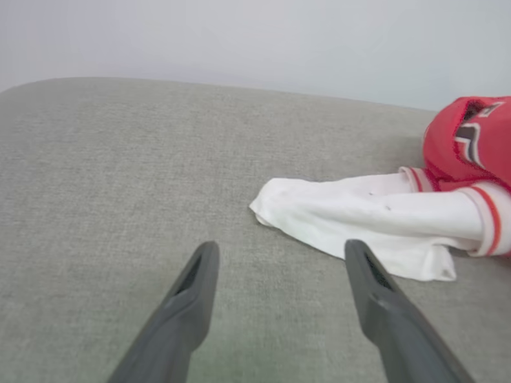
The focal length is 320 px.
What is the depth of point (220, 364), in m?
0.145
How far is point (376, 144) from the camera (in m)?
0.271
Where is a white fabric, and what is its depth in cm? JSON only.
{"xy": [371, 208], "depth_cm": 17.6}
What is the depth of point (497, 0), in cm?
36.8
